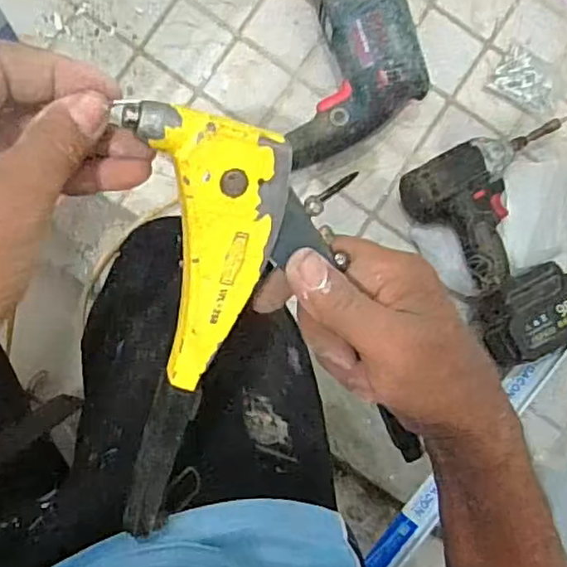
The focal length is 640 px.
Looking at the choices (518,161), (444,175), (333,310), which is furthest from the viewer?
(518,161)

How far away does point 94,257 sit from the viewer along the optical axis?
694mm

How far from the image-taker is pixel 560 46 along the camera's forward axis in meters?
0.81

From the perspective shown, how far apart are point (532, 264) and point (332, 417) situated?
278 mm

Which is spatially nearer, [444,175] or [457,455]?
[457,455]

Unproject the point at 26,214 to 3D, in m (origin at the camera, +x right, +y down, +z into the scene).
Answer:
(-0.102, -0.027, 0.251)

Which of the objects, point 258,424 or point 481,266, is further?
point 481,266

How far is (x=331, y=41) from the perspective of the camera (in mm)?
749

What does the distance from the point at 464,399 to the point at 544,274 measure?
1.333ft

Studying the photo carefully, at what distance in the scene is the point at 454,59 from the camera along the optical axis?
803mm

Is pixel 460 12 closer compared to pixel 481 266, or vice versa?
pixel 481 266

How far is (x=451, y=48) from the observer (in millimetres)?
805

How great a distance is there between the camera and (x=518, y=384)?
0.74 m

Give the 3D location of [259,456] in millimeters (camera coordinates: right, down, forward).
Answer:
(-18, 128, 467)

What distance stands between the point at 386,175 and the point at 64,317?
40.9 centimetres

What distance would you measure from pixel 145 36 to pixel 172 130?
546 millimetres

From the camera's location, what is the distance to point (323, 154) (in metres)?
0.72

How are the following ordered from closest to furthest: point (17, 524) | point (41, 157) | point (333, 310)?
point (41, 157)
point (333, 310)
point (17, 524)

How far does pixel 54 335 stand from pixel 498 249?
1.656ft

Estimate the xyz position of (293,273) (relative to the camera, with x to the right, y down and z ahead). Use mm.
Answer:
(4, -5, 318)

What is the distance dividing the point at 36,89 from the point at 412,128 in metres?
0.59

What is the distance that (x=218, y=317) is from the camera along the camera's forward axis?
1.065 ft

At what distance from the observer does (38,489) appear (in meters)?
0.42
